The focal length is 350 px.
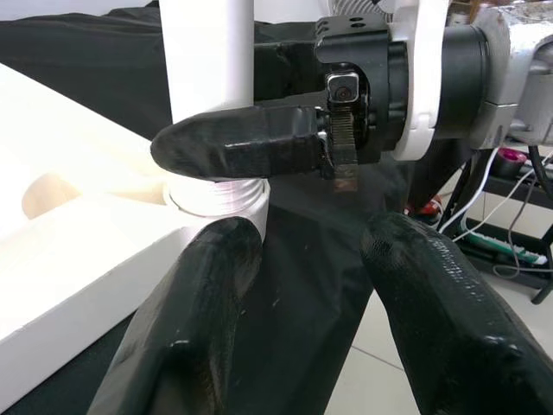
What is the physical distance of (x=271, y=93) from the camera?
168mm

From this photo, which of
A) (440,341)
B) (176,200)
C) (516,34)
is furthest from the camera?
(176,200)

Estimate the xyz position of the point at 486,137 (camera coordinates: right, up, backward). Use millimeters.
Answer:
(82, 26, -143)

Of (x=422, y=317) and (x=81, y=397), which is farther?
(x=81, y=397)

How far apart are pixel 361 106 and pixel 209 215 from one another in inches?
3.28

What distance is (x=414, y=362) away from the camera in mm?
71

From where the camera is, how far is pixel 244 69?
13.8 cm

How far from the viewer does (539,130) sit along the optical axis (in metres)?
0.14

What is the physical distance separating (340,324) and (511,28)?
0.14 m

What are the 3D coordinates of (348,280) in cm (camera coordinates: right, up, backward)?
(3.6, -4.4, -19.6)

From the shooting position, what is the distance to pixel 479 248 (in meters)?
0.98

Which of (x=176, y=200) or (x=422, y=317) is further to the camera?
(x=176, y=200)

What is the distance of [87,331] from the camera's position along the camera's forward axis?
14.7 cm

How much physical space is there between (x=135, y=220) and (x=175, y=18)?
8.9 cm

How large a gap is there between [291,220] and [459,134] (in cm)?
11.4

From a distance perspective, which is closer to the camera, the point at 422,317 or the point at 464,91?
the point at 422,317

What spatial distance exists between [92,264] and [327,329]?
0.11 metres

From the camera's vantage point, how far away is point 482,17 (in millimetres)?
136

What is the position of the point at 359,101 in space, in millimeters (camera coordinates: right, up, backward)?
(28, 37, -132)

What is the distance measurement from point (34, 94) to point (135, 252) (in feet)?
0.69

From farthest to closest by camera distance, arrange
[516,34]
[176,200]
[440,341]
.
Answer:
[176,200] > [516,34] > [440,341]

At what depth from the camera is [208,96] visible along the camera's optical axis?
0.14m

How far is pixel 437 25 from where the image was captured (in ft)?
0.39
